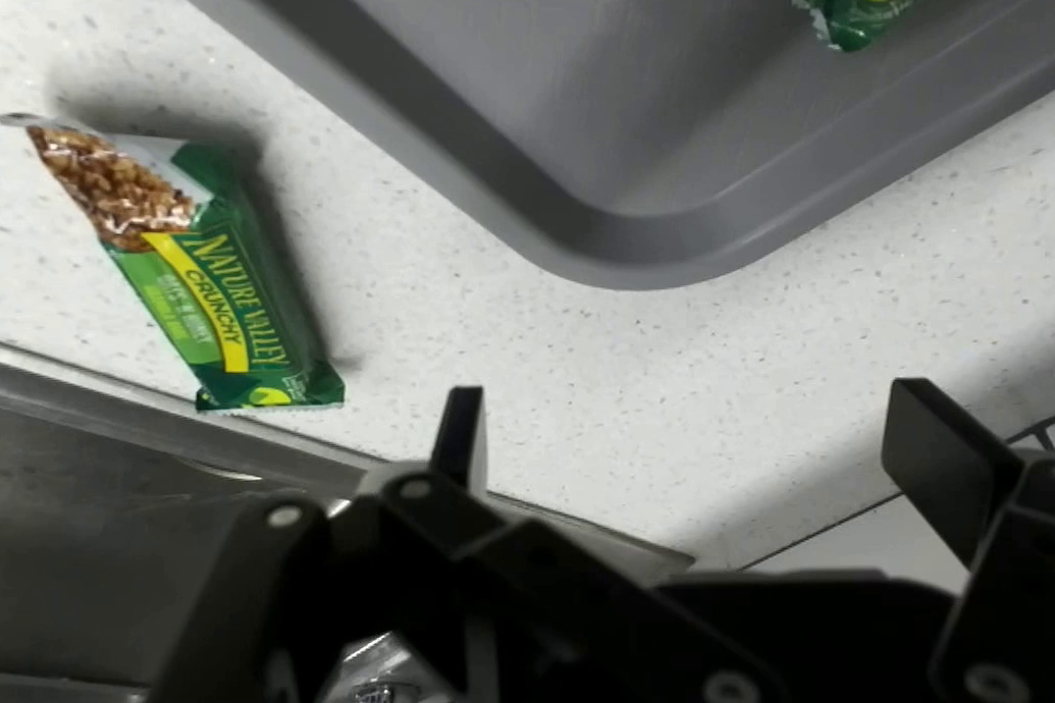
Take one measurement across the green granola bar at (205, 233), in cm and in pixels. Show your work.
Real size ≈ 4.6 cm
Endpoints: (131, 286), (253, 201)
Apparent size = √((253 - 131)² + (286 - 201)²) = 149 px
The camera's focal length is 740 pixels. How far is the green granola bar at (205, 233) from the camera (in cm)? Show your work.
Depth = focal length · real size / apparent size = 740 · 4.6 / 149 = 22.8 cm
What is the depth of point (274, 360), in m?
0.255
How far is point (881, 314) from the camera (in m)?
0.297
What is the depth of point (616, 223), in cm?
24.3
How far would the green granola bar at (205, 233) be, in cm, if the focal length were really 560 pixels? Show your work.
Depth = focal length · real size / apparent size = 560 · 4.6 / 149 = 17.3 cm
